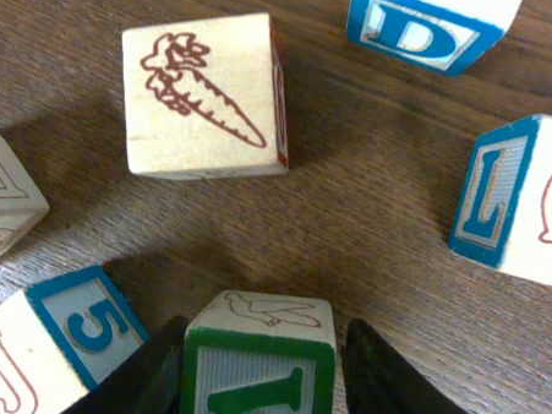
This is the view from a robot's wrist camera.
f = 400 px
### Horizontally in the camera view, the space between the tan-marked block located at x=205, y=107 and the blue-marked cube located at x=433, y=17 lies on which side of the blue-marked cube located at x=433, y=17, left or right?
Left

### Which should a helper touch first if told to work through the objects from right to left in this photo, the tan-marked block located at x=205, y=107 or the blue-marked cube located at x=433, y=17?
The blue-marked cube

